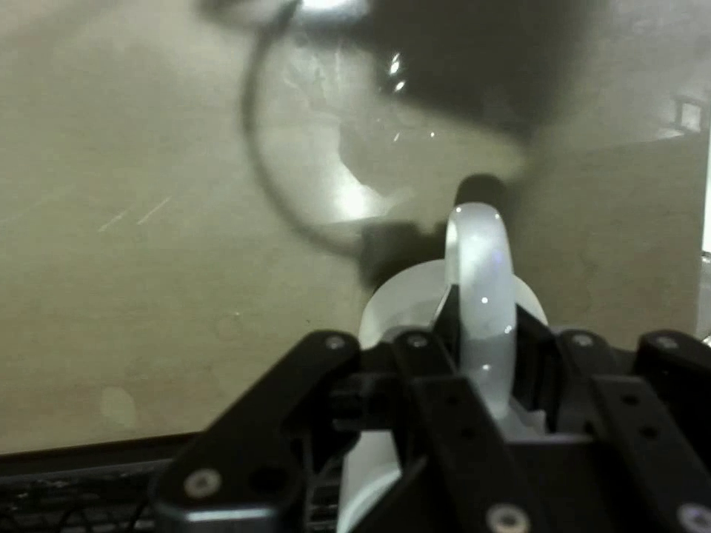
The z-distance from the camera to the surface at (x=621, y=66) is 20 centimeters.
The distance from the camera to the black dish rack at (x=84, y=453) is 29 centimeters.
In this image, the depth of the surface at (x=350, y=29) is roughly 20 centimeters.
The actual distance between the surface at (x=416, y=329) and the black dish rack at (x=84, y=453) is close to 24 centimeters.
